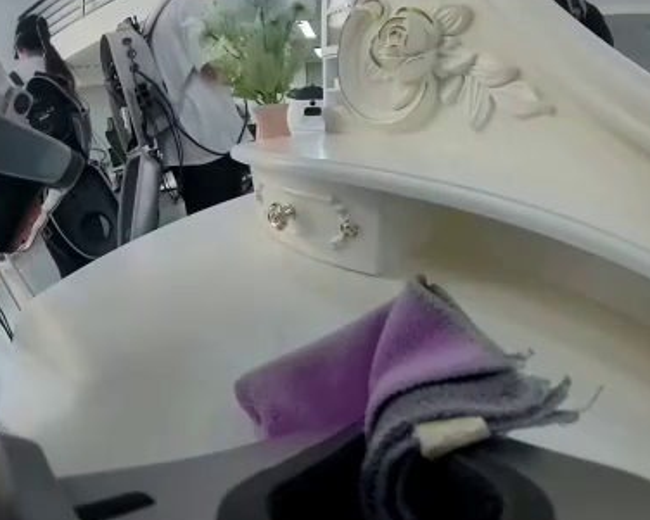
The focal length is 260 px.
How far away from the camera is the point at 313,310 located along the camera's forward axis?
0.619 ft

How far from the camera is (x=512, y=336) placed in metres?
0.142

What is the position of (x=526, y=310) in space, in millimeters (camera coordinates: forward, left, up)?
(160, -154, -36)

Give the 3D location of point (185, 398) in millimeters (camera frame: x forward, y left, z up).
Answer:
(137, 85, -76)

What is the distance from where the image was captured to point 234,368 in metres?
0.152

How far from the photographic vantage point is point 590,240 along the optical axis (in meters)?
0.081

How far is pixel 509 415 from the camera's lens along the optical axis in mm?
53

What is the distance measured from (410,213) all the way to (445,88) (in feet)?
0.415

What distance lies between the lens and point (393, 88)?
9.26 inches

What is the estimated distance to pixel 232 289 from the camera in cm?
22.0

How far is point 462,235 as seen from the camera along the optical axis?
237 mm

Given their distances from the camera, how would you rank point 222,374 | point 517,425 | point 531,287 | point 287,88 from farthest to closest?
point 287,88 > point 531,287 > point 222,374 > point 517,425

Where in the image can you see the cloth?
(389, 375)

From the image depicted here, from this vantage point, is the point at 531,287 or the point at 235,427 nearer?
the point at 235,427

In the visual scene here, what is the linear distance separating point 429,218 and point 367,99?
0.489ft

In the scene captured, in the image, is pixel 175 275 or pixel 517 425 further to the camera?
pixel 175 275

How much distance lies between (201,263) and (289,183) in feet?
0.396

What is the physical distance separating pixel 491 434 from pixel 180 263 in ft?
0.957
